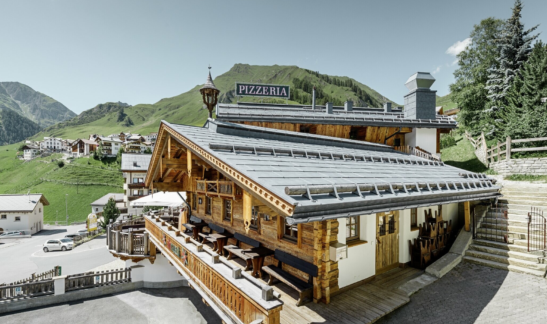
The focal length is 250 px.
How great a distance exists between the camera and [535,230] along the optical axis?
9404 mm

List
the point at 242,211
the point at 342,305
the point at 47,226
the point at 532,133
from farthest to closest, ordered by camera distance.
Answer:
the point at 47,226 > the point at 532,133 > the point at 242,211 > the point at 342,305

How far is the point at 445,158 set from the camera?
25.6m

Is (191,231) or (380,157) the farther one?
(191,231)

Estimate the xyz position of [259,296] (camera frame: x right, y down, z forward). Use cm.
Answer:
(-29, 279, 523)

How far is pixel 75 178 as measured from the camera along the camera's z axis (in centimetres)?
7398

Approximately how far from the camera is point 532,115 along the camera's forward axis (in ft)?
60.3

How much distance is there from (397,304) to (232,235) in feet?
21.5

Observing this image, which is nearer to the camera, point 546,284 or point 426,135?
point 546,284

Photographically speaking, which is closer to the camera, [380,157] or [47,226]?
[380,157]

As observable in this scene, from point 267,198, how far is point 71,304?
53.7 ft

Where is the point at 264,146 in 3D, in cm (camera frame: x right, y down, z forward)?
(-32, -54, 846)

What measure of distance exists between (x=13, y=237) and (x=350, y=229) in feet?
185

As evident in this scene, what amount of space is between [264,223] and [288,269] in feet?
5.75

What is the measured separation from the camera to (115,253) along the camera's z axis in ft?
53.7

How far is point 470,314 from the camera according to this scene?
6.58 metres

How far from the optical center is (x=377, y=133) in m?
18.3

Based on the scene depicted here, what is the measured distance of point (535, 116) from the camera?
715 inches

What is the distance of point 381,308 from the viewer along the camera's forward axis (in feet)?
21.7

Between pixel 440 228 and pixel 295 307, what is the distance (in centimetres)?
733

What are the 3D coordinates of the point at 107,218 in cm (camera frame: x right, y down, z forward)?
(-2553, 868, 3860)

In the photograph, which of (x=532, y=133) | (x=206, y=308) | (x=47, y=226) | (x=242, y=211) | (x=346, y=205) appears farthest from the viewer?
(x=47, y=226)

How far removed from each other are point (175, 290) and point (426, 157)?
18.6 m
